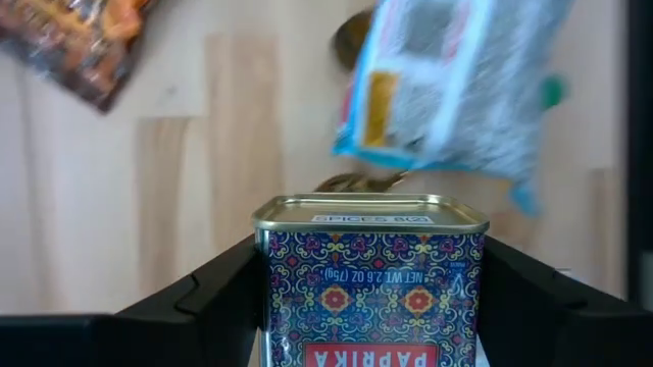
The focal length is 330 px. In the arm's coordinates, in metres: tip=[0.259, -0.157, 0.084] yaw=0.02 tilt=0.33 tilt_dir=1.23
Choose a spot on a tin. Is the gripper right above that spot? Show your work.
Tin: at (369, 280)
Spot straight below the gripper: (360, 243)
Offset right in the image ≈ -0.003 m
Offset up in the image ≈ -0.004 m
Image right, in the arm's axes = (cos(yaw), sin(yaw)) = (cos(0.02), sin(0.02)) = (1.000, 0.020)
Image up, in the arm's axes = (-sin(yaw), cos(yaw)) = (-0.020, 1.000)
Move = offset right · image right + offset up · image up = -0.003 · (1.000, 0.020) + (-0.004) · (-0.020, 1.000) = (-0.003, -0.004) m
Target = tip + move = (0.259, -0.157) + (-0.003, -0.004) = (0.256, -0.161) m
Length of the move = √((-0.003)² + (-0.004)²) = 0.005 m
Lined up (within 0.02 m)? 0.005 < 0.02, so yes
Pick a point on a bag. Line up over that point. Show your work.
Bag: at (448, 87)
Spot straight below the gripper: (360, 243)
Offset right in the image ≈ 0.053 m
Offset up in the image ≈ 0.065 m
Image right, in the arm's axes = (cos(yaw), sin(yaw)) = (cos(0.02), sin(0.02)) = (1.000, 0.020)
Image up, in the arm's axes = (-sin(yaw), cos(yaw)) = (-0.020, 1.000)
Move = offset right · image right + offset up · image up = 0.053 · (1.000, 0.020) + 0.065 · (-0.020, 1.000) = (0.052, 0.066) m
Target = tip + move = (0.259, -0.157) + (0.052, 0.066) = (0.311, -0.091) m
Length of the move = √(0.052² + 0.066²) = 0.084 m
Lined up before moving (within 0.02 m)? 0.084 ≥ 0.02, so no
